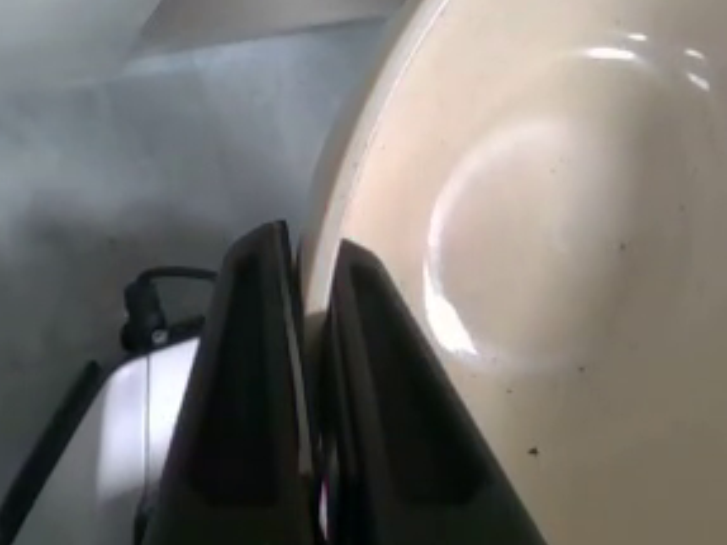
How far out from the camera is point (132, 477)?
49.0 centimetres

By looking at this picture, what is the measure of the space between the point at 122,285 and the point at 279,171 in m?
0.195

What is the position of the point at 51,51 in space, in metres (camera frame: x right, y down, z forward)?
(-0.214, -0.152, 0.544)

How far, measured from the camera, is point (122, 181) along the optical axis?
2.452 feet

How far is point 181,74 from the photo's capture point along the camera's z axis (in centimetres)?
77.4

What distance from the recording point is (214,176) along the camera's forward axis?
79.1cm

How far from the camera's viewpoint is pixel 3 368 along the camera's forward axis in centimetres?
69.4

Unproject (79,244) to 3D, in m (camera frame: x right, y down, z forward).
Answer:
(-0.260, -0.026, 0.729)

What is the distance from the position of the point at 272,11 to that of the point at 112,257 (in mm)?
262

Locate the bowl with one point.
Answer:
[700,211]

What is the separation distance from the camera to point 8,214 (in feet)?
2.291

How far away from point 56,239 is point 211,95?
20.3 centimetres

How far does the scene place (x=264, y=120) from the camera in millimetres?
815

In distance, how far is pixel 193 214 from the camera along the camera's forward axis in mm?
782
